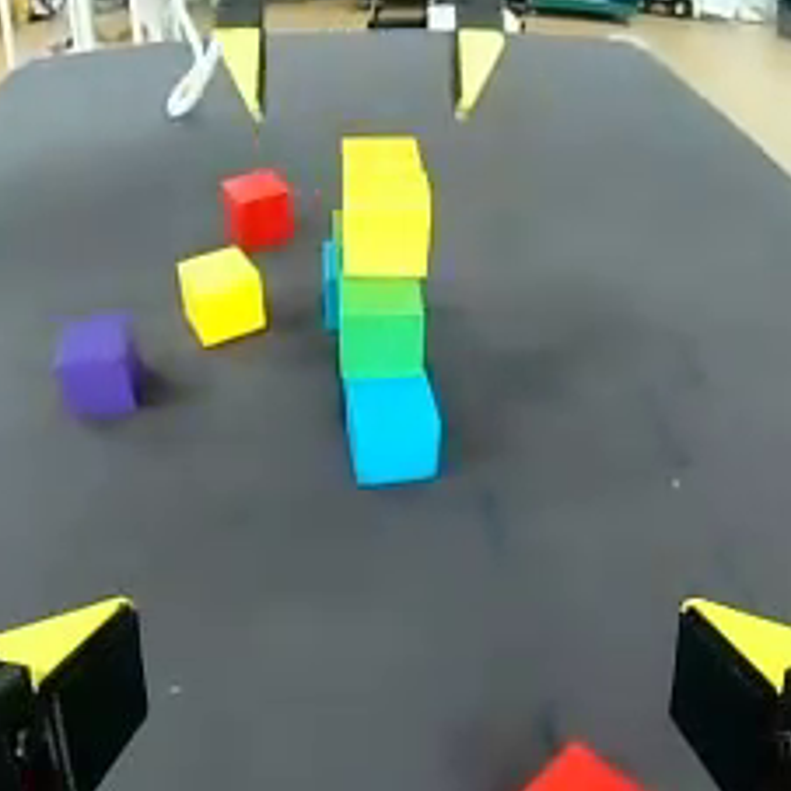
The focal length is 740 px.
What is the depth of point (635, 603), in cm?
23.6
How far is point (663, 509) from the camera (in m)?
0.268
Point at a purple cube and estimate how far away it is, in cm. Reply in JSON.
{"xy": [99, 362], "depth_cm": 27.3}
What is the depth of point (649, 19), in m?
4.104
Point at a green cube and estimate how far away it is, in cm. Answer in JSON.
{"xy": [379, 309], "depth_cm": 26.0}
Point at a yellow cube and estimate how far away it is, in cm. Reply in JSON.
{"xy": [222, 288], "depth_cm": 31.6}
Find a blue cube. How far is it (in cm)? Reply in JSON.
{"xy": [393, 421], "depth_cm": 26.1}
